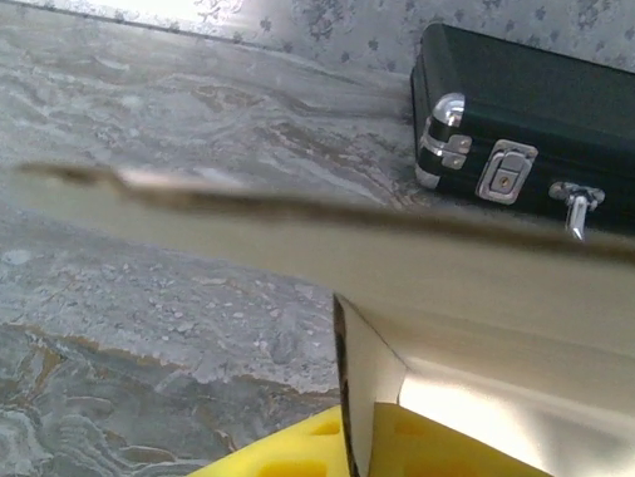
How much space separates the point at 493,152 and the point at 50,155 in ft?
0.846

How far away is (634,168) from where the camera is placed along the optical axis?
11.46 inches

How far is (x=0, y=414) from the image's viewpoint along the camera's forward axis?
0.166m

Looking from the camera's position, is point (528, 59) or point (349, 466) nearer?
point (349, 466)

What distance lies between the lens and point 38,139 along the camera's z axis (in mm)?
300

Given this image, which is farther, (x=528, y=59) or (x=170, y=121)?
(x=528, y=59)

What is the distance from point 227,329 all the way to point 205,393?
3.2cm

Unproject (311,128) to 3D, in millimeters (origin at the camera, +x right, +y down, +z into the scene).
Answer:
(-4, -83, 375)

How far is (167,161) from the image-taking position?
30.4 cm

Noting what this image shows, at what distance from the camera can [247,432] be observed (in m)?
0.173

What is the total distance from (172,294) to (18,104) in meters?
0.201

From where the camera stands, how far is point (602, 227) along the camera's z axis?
31.8cm

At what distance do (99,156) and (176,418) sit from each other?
183 mm

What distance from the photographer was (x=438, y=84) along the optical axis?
0.323 m

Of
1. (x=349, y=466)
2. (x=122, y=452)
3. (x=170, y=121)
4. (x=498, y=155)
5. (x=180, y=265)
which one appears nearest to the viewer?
(x=349, y=466)

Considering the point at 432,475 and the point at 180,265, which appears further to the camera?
the point at 180,265

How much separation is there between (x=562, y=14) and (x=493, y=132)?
0.339 metres

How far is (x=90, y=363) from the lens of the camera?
7.31 inches

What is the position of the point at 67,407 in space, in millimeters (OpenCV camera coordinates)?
(-84, 57, 171)

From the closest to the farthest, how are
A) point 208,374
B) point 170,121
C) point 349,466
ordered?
1. point 349,466
2. point 208,374
3. point 170,121

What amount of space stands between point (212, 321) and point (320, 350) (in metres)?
0.047

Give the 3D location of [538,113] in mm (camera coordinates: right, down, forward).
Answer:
(137, -77, 296)

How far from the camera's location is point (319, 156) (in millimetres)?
344
